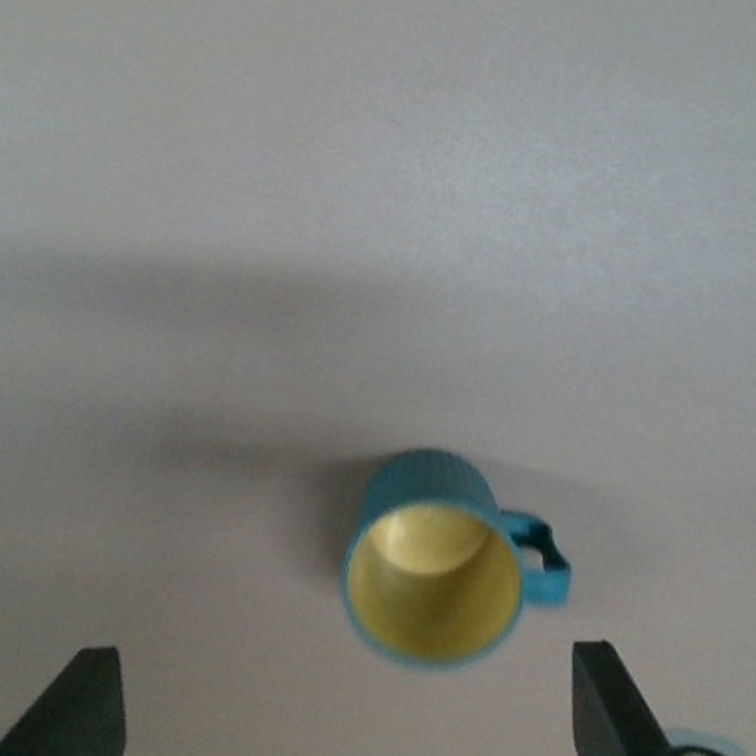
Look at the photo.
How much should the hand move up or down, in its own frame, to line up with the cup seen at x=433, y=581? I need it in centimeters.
8.6cm down.
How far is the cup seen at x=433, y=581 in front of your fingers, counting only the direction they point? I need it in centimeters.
25.6cm.
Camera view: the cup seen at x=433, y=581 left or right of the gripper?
Right.
